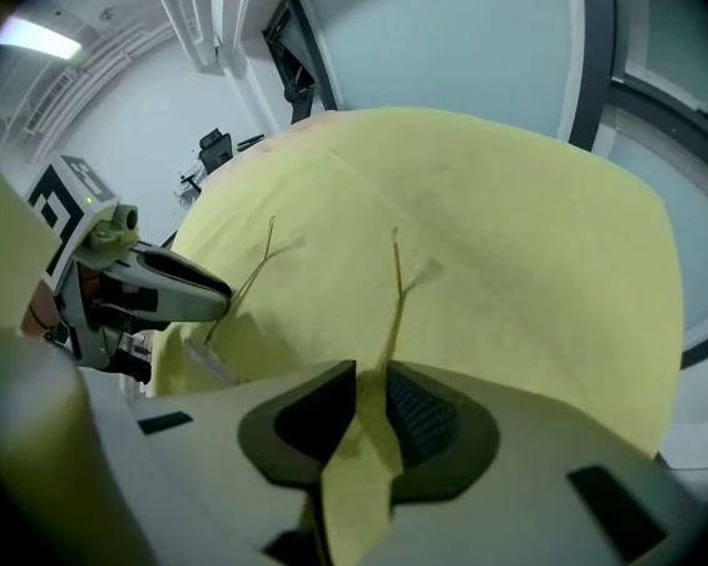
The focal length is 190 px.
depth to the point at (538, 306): 86 millimeters.
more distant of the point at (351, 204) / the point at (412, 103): The point at (412, 103).
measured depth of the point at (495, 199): 142 millimeters.
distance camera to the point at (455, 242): 130 millimeters.
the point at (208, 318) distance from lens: 151 millimeters.
